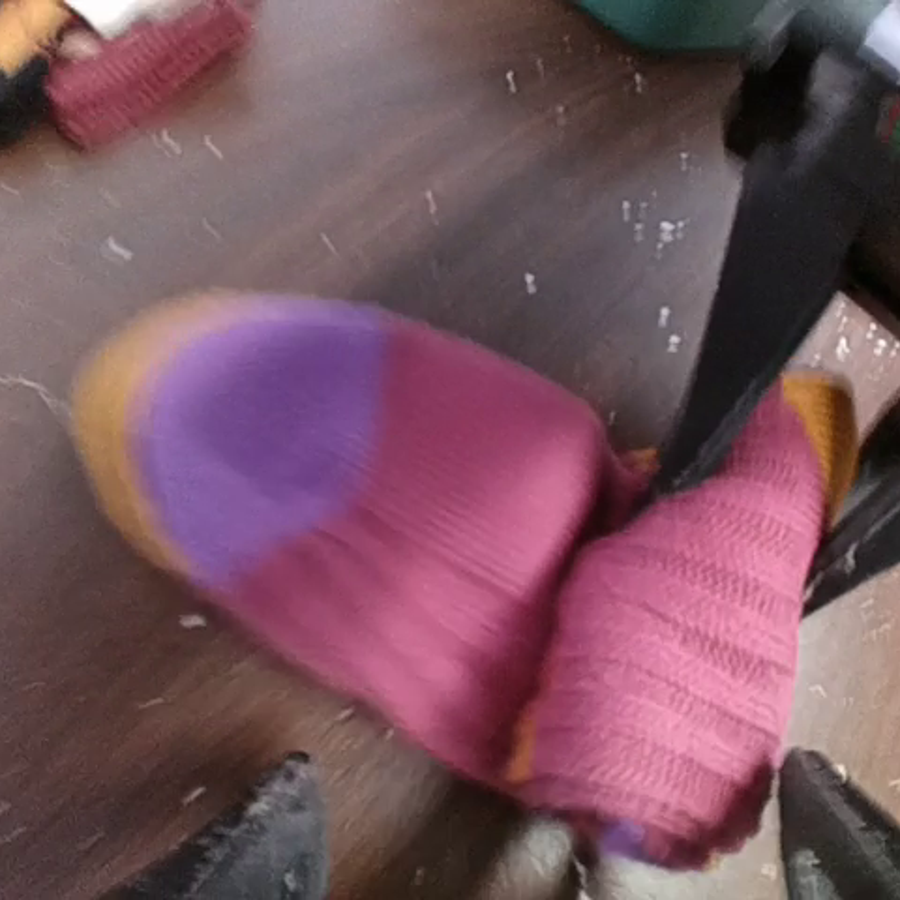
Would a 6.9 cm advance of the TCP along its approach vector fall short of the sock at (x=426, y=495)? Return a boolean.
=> False
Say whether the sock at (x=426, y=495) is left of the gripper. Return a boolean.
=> True
